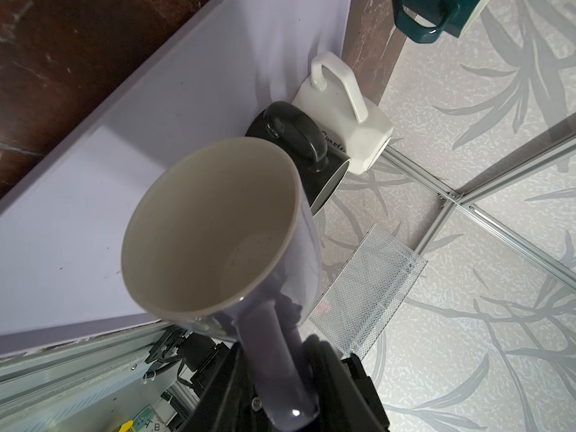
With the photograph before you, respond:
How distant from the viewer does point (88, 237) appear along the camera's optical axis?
16.6 centimetres

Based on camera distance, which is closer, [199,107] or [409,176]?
[199,107]

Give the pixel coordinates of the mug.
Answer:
[212,231]

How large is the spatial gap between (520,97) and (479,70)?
9.6 centimetres

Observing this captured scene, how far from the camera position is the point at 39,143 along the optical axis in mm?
114

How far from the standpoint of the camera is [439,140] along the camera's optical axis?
28.99 inches

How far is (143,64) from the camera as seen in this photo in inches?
4.95

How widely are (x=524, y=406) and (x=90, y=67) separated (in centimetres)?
112.7

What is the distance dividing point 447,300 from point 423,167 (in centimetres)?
41.7

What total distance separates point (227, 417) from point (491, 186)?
2.817 feet

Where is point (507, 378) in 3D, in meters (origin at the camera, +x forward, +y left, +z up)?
(0.730, -0.639, -0.445)

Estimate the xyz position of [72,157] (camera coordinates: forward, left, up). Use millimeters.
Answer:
(127, 117, 29)

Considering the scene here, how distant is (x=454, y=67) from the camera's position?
0.558 meters

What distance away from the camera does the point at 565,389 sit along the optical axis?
2.346ft

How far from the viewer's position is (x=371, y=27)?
0.347 meters

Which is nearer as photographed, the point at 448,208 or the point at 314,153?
the point at 314,153

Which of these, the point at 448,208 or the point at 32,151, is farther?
the point at 448,208

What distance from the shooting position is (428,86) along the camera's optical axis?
0.630m
